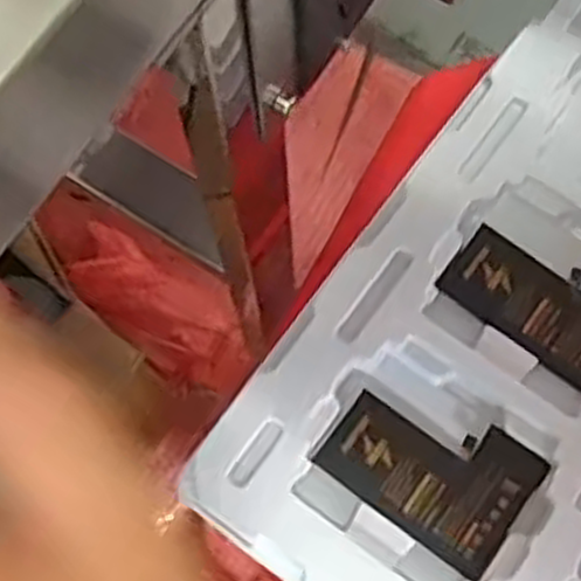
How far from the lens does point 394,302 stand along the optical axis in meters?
0.397

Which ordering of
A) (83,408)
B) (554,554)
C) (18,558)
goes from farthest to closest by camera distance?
(554,554), (83,408), (18,558)

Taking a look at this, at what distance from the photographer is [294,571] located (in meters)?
0.370

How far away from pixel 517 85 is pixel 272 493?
0.215 meters

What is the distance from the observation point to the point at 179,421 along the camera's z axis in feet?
2.899

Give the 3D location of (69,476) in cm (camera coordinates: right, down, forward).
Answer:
(-3.6, 3.0, 15.4)

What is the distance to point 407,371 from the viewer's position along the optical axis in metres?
0.399

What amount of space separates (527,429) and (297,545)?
0.349 ft

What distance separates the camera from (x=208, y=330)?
2.881 feet

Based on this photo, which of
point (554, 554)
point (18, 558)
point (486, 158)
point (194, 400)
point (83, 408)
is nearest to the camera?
point (18, 558)

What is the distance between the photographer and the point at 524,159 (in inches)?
16.38

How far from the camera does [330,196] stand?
96.4cm

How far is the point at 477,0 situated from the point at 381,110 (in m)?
0.277

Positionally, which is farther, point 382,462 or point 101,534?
point 382,462

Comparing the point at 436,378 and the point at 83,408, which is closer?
the point at 83,408

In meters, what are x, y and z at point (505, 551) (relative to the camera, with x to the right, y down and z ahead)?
(0.086, 0.104, 0.368)

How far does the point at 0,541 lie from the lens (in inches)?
5.40

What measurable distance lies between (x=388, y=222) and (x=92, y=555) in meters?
0.280

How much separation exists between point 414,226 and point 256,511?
140 millimetres

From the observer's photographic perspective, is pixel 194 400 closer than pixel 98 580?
No

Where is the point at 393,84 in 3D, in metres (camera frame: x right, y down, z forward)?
(0.111, -0.221, 0.990)

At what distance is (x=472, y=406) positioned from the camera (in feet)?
1.295

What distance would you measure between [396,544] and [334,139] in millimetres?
701
